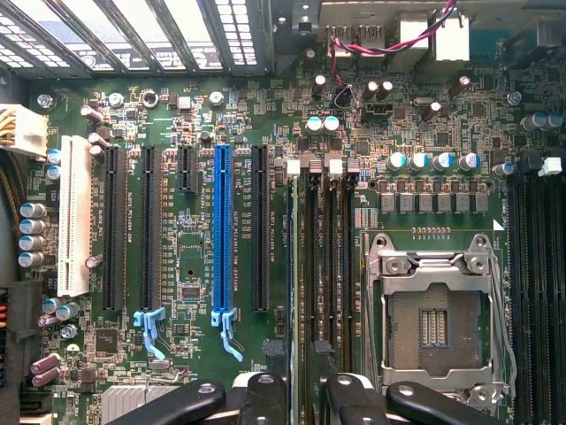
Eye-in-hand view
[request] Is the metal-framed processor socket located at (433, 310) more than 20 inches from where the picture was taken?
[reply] no
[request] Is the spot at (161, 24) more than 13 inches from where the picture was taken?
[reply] no
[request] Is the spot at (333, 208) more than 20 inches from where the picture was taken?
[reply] no
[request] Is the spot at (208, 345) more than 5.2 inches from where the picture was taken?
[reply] yes
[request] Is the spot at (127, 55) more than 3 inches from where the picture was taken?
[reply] yes
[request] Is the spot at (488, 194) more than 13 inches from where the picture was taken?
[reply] no
